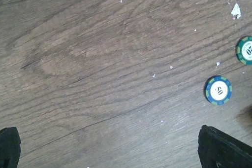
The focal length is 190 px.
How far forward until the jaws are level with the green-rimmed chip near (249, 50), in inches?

~7.1 in

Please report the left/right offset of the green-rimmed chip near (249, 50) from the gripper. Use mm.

right: 197 mm

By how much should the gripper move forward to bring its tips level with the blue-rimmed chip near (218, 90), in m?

~0.154 m

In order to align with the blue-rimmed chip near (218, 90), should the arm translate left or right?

right

